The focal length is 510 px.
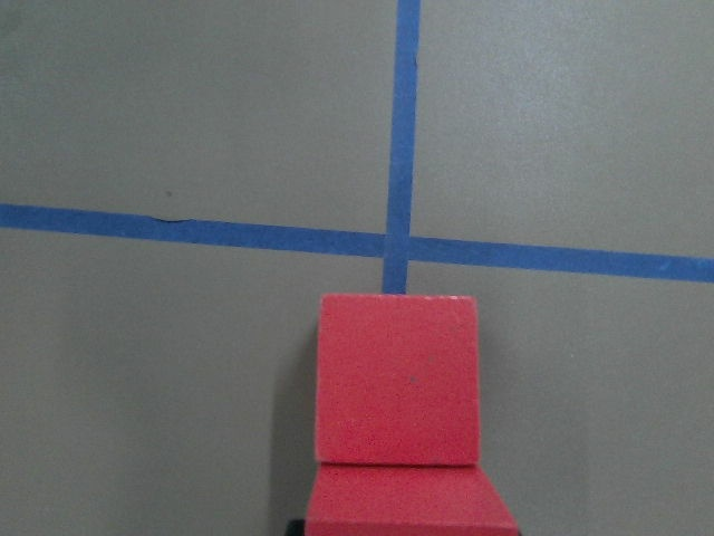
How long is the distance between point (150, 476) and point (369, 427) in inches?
4.09

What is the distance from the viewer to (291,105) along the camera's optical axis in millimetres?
222

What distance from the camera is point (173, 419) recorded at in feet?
0.672

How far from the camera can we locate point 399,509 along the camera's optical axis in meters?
0.130

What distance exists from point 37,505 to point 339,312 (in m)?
0.150

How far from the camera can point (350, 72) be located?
0.224m

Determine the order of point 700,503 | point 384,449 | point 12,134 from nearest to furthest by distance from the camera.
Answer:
point 384,449, point 700,503, point 12,134

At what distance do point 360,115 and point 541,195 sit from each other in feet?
0.275

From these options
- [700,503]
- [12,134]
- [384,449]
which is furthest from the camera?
[12,134]

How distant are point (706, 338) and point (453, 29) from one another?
16.8 centimetres

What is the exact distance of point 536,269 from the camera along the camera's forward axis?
0.212 metres

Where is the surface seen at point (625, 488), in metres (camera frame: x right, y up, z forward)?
(0.104, -0.087, 0.200)

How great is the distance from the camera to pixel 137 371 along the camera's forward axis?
8.18 inches

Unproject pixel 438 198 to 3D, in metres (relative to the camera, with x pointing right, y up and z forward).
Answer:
(0.034, 0.029, 0.216)

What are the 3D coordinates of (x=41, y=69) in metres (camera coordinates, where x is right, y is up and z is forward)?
(-0.139, 0.086, 0.225)

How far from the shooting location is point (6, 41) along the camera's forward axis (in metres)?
0.227

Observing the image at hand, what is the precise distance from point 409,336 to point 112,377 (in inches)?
5.02

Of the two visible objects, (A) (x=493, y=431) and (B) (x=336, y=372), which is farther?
(A) (x=493, y=431)

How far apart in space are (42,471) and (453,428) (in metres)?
0.164

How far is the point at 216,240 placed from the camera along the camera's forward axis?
0.703ft

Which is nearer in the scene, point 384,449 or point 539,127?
point 384,449

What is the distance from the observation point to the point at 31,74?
0.225 m

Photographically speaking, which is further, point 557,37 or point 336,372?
point 557,37
